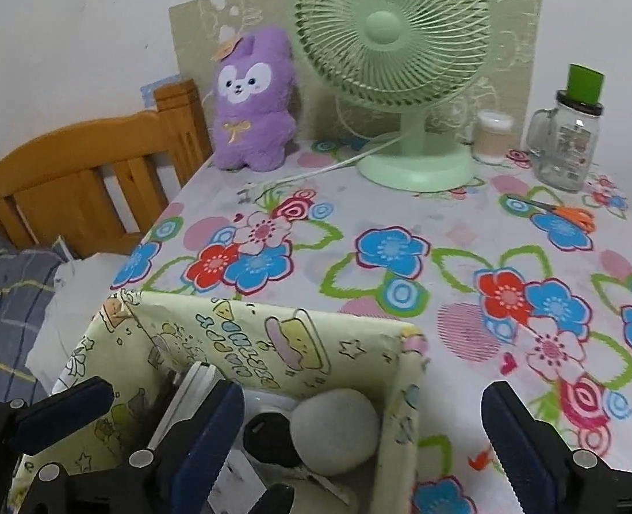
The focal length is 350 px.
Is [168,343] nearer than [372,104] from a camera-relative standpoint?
Yes

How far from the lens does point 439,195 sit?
0.428 metres

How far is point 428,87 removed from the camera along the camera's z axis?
1.081ft

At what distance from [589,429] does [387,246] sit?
0.258m

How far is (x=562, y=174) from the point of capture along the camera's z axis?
407 millimetres

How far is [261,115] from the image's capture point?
485mm

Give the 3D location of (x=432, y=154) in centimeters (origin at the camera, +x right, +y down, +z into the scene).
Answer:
(16.0, -14.8, 46.7)

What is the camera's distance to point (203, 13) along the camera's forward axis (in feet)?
1.548

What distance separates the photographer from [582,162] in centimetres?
38.1

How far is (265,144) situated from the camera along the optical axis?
502mm

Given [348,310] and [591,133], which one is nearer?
[348,310]

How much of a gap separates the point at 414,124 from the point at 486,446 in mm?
399

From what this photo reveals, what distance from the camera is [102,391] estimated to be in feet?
0.427

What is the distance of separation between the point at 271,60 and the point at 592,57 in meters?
0.524

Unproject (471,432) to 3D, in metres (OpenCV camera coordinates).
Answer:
(0.105, 0.120, 0.205)

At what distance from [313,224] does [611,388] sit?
347 millimetres

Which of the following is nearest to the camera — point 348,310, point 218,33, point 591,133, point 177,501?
point 177,501

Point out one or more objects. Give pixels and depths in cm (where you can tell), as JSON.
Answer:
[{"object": "floral-cloth table", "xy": [479, 254], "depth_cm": 33.9}, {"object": "green fan", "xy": [394, 47], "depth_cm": 29.6}, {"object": "purple plush", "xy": [249, 98], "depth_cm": 47.2}, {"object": "glass mug jar", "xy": [568, 139]}, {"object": "cotton-swab jar", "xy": [490, 136], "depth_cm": 46.6}, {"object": "wooden bed", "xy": [76, 173], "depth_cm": 66.9}]
